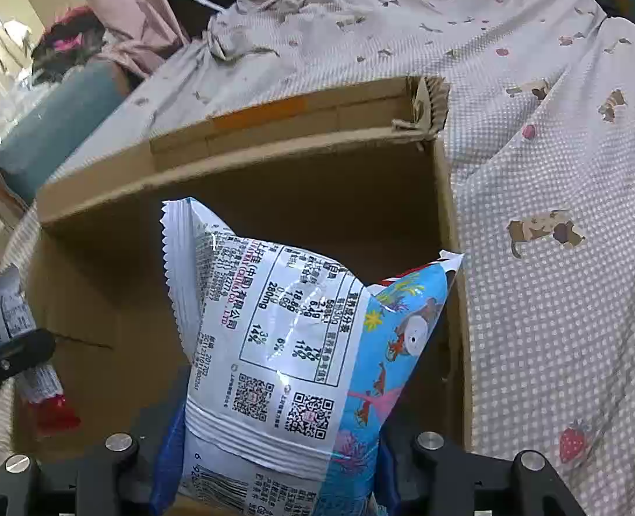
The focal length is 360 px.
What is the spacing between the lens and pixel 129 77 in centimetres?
73.1

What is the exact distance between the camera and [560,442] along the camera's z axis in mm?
169

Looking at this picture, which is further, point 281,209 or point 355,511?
point 281,209

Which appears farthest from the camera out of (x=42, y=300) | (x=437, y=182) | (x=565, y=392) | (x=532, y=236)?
(x=532, y=236)

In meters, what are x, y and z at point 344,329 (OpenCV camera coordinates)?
(0.007, 0.017, 0.086)

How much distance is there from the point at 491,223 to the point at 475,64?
0.329 m

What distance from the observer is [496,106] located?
381 millimetres

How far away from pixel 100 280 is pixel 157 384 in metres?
0.108

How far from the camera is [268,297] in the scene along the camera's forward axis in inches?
3.55

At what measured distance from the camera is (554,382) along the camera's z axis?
192 millimetres

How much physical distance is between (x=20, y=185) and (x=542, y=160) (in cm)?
67.5

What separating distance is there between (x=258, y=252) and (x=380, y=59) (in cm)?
59.1

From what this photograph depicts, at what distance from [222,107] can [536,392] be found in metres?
0.588

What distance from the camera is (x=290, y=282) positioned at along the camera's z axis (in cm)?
9.2

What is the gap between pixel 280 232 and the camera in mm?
243

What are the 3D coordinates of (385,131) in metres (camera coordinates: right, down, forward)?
(0.033, -0.060, 0.162)

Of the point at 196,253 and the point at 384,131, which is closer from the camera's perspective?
the point at 196,253

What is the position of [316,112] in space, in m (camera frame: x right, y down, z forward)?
(0.002, -0.140, 0.326)

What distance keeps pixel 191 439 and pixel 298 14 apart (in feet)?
3.417

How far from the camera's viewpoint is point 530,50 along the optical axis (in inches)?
17.46

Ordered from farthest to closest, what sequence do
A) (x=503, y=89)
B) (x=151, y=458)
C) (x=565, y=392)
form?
(x=503, y=89)
(x=565, y=392)
(x=151, y=458)

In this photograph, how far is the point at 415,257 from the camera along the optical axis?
0.774ft

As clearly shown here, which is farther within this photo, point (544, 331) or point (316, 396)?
point (544, 331)
